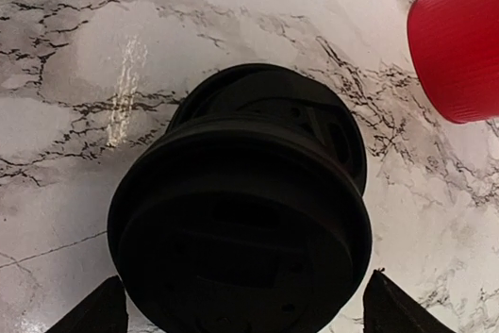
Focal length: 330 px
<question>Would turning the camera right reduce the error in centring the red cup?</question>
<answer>yes</answer>
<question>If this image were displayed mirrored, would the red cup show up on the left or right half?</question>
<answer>left</answer>
